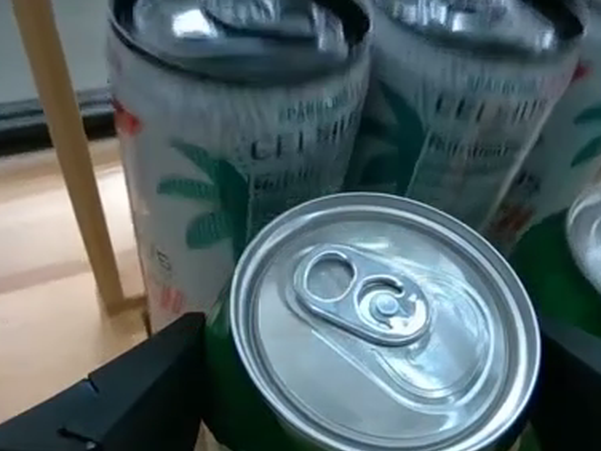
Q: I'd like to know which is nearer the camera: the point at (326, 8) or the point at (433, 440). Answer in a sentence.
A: In this photo, of the point at (326, 8) and the point at (433, 440), the one closer to the camera is the point at (433, 440).
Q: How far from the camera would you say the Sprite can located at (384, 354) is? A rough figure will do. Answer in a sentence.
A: The range from the camera to the Sprite can located at (384, 354) is 8cm.
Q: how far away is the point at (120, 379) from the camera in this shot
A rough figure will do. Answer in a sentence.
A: The point at (120, 379) appears at a camera distance of 7cm.
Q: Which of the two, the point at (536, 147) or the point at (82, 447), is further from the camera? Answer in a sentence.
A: Ranking the point at (536, 147) and the point at (82, 447) by depth, the farther comes out as the point at (536, 147).
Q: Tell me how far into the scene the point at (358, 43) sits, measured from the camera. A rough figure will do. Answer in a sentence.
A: The camera is separated from the point at (358, 43) by 10cm.
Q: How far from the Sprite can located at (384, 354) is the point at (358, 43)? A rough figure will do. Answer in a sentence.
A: In the real scene, the point at (358, 43) and the Sprite can located at (384, 354) are separated by 6cm, point to point.
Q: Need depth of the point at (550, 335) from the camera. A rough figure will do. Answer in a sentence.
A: In camera coordinates, the point at (550, 335) has a depth of 9cm.
